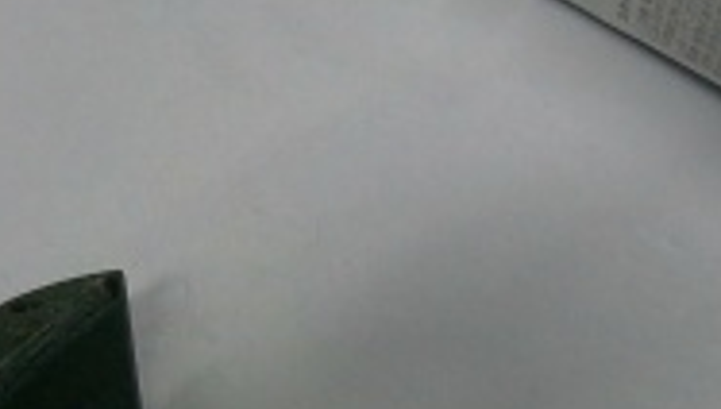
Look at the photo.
Tell me the distance between the camera and the surface at 591,160.
[A] 26.5 centimetres
[B] 11.3 centimetres
[C] 17.3 centimetres
B
Measure the straight-line distance from the surface at 591,160 to the surface at 510,17.
[A] 2.7 centimetres
[B] 1.3 centimetres
[C] 0.6 centimetres
A
Please report the distance between the lens and the surface at 638,380.
[A] 17.6 centimetres
[B] 9.8 centimetres
B
What's the camera depth reading for the surface at 472,144?
[A] 17.8 centimetres
[B] 11.6 centimetres
B
